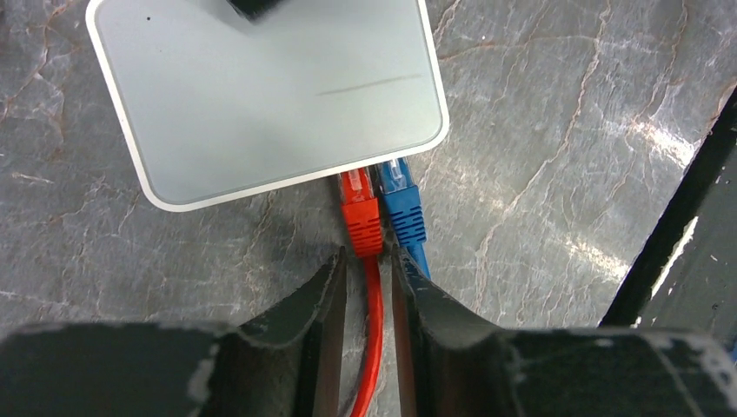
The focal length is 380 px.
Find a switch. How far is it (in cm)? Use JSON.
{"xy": [260, 105], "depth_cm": 12.0}
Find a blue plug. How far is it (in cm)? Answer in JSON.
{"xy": [402, 204], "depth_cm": 14.0}
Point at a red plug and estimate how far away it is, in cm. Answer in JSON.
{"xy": [361, 217], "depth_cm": 13.9}
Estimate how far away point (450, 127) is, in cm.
15.5
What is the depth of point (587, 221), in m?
0.172
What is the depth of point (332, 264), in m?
0.121
